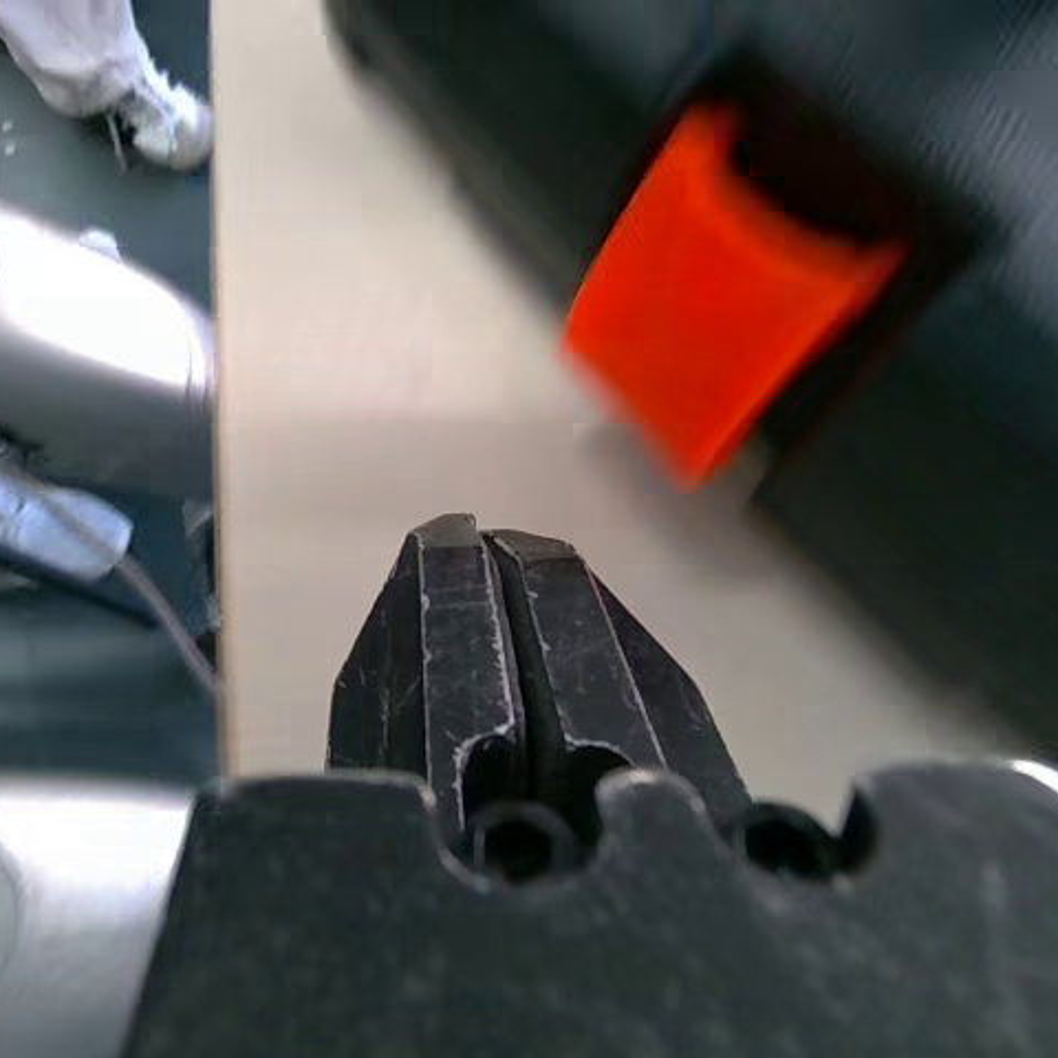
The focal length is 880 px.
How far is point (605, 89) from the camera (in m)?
0.111
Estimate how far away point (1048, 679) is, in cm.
10.9
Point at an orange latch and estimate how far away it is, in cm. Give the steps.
Location: (713, 292)
Opposite edges: (618, 225), (798, 367)
Apparent size = sqrt((798 - 618)**2 + (367 - 225)**2) = 229 px
Physical size ~ 2.8 cm
Depth = focal length * physical size / apparent size = 880 * 2.8 / 229 = 10.8 cm
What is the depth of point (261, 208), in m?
0.153
